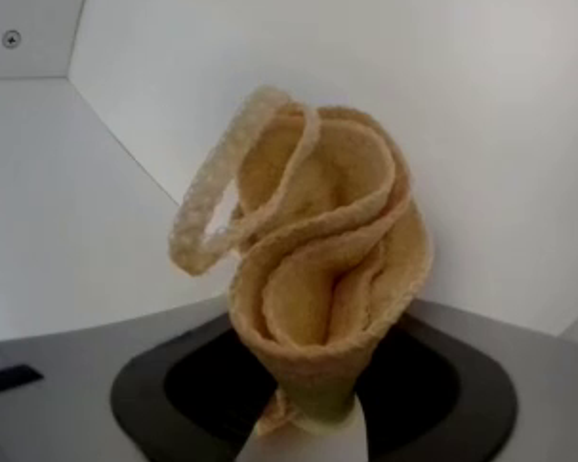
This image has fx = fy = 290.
I'm trying to tell which is farther from the camera, pixel column 79, row 92 or pixel column 556, row 218.
Answer: pixel column 79, row 92
Which is at a greater distance from the camera, pixel column 313, row 65 or pixel column 523, row 176?
Answer: pixel column 313, row 65
What distance separates pixel column 577, row 170 from the camera? I need it in mm.
Answer: 74
Report the depth value at pixel column 405, row 128. I need it in mm.
Answer: 99
How far does pixel column 508, row 207 lie from the point of view of this shot? I need it in mm.
Answer: 92
I'm wondering how far pixel column 79, row 92 is from pixel column 405, row 128. I need it in mm.
Answer: 263
